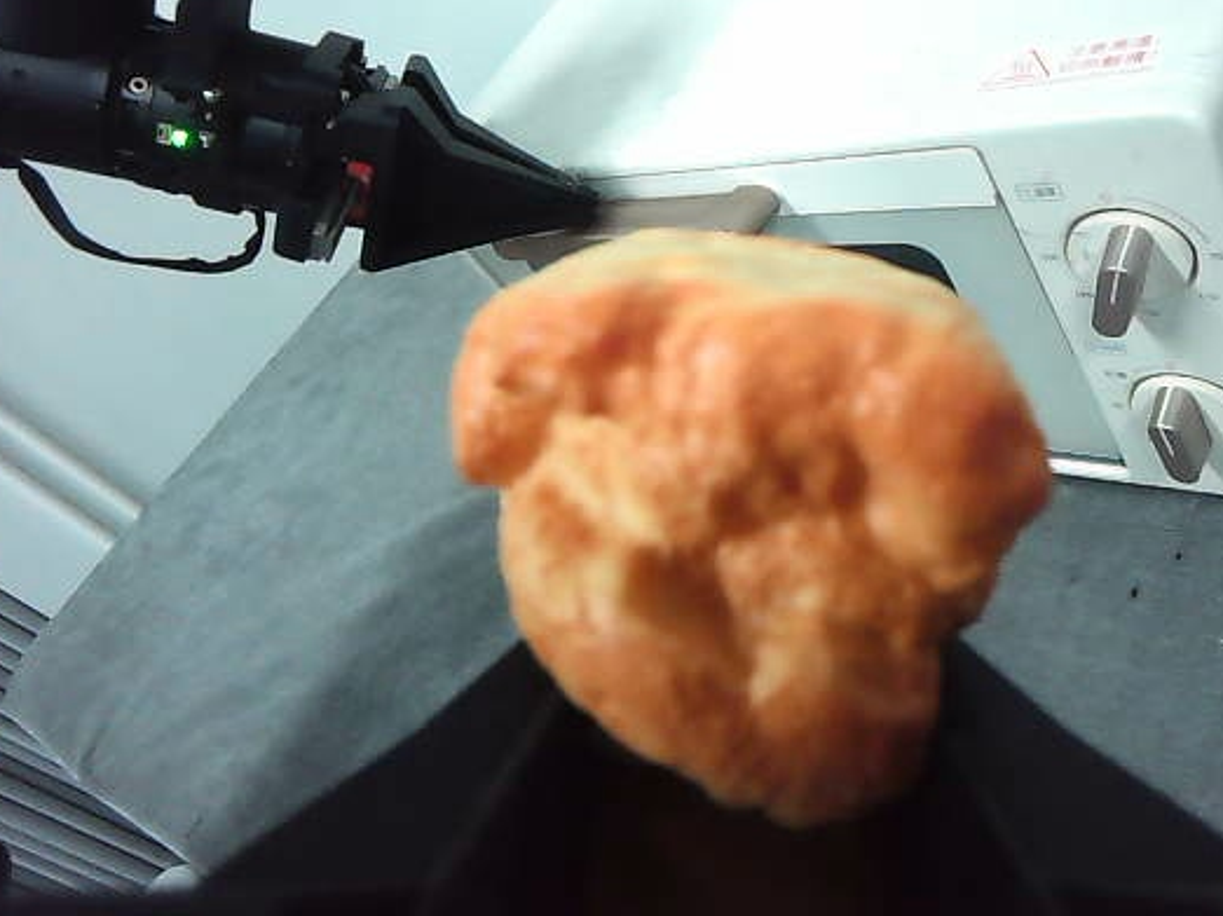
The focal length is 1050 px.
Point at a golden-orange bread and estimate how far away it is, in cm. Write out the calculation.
Pixel: (750, 518)
Endpoints: (457, 361), (977, 614)
Span in pixels = √((977 − 457)² + (614 − 361)²) = 578 px
Actual span ≈ 4.5 cm
Distance from the camera = focal length × actual span ÷ span in pixels = 1050 × 4.5 ÷ 578 = 8.2 cm
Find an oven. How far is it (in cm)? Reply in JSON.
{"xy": [1092, 5], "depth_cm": 31.1}
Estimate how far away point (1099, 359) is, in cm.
35.5
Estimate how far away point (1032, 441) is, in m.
0.081
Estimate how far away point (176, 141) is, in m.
0.362
